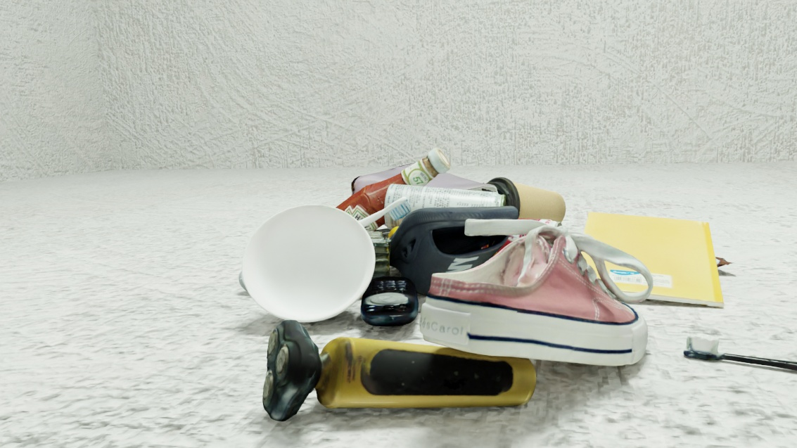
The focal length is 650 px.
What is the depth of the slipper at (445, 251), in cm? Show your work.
Opposite edges: (399, 273), (516, 208)
Physical size across the line of sight: about 14.6 cm
Size in pixels = sqrt((516 - 399)^2 + (273 - 208)^2) = 134 px
Depth = focal length * physical size / size in pixels = 650 * 14.6 / 134 = 70.8 cm
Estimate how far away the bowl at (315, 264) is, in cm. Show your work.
Opposite edges: (241, 266), (374, 266)
Physical size across the line of sight: about 12.6 cm
Size in pixels = 374 - 241 = 133 px
Depth = focal length * physical size / size in pixels = 650 * 12.6 / 133 = 61.6 cm
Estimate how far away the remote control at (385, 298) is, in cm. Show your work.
Opposite edges: (361, 301), (418, 301)
Physical size across the line of sight: about 5.3 cm
Size in pixels = 418 - 361 = 57 px
Depth = focal length * physical size / size in pixels = 650 * 5.3 / 57 = 60.4 cm
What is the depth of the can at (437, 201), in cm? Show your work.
Opposite edges: (384, 220), (504, 196)
Physical size across the line of sight: about 15.3 cm
Size in pixels = sqrt((504 - 384)^2 + (220 - 196)^2) = 122 px
Depth = focal length * physical size / size in pixels = 650 * 15.3 / 122 = 81.5 cm
